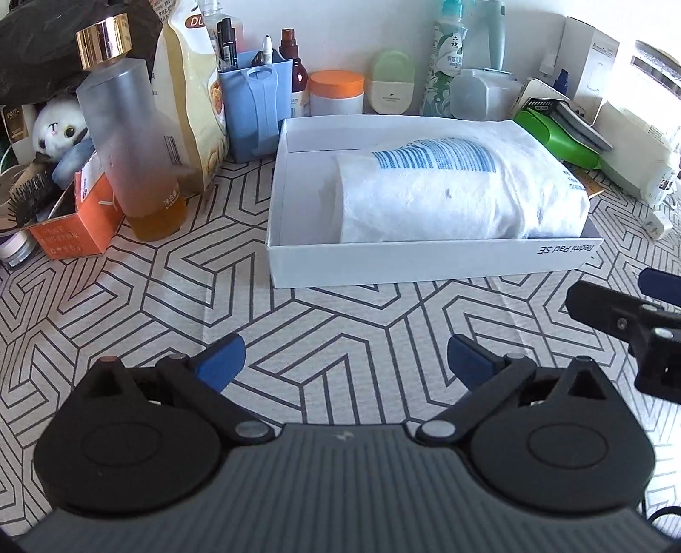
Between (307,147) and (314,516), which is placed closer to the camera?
(314,516)

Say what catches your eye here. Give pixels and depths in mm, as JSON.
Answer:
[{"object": "glossy snack pouch", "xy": [192, 98], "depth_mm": 189}, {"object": "frosted cylindrical bottle", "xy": [128, 141], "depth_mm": 177}]

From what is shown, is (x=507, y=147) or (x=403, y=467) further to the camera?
(x=507, y=147)

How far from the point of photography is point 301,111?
0.35 metres

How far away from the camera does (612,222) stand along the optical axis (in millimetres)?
282

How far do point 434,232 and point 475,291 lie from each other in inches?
2.53

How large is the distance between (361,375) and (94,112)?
0.824ft

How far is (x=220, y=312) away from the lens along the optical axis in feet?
0.65

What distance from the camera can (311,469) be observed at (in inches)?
1.97

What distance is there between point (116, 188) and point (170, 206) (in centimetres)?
4.9

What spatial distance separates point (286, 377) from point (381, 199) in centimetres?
11.3

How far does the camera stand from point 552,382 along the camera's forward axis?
0.07m

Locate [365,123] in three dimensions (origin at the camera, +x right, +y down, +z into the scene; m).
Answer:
(0.023, -0.143, 0.301)

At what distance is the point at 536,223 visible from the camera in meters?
0.19

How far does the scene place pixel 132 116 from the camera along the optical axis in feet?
0.55

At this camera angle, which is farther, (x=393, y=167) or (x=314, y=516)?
(x=393, y=167)

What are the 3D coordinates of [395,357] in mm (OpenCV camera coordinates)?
(31, 56, 182)

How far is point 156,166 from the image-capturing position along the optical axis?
0.20 meters
